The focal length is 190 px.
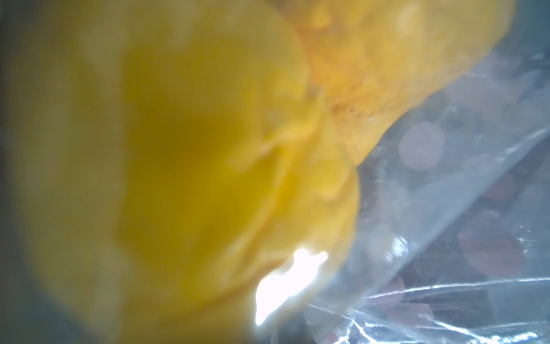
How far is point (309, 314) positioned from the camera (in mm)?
135

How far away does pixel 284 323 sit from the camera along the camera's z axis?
6.6cm

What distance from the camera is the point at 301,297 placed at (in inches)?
3.45
